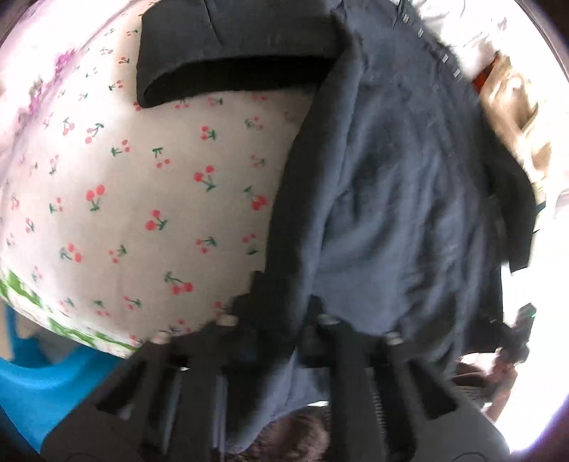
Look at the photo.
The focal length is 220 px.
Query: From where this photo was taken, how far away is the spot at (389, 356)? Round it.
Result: I'd say 6 cm.
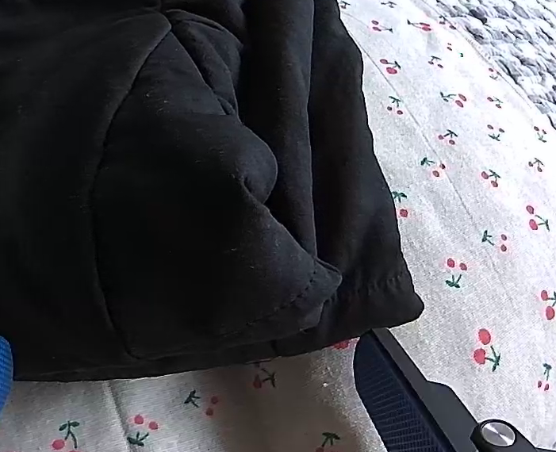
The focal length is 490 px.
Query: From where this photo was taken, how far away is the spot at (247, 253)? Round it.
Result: I'd say 11 cm.
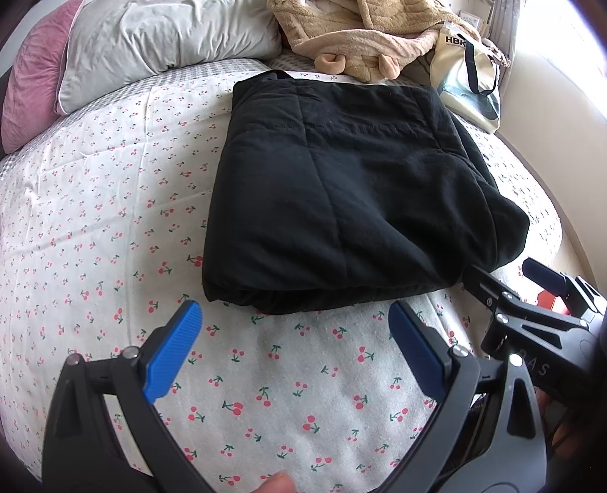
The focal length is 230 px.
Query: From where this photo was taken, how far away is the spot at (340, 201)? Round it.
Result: I'd say 17 cm.
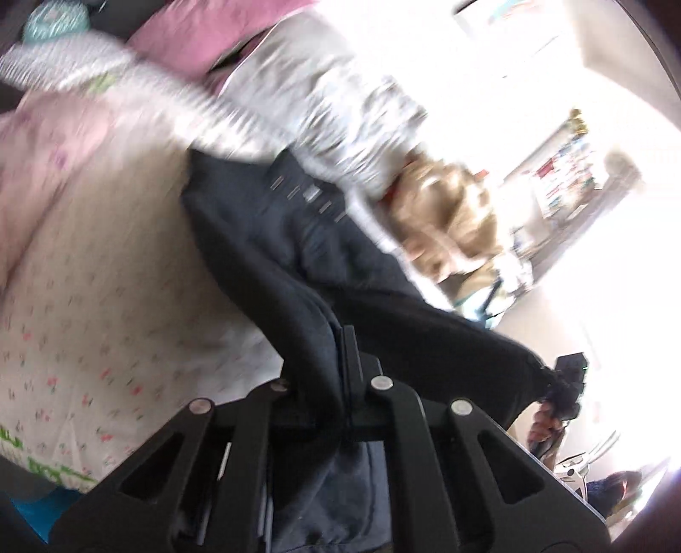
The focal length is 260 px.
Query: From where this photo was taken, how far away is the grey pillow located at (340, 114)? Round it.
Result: I'd say 88 cm.
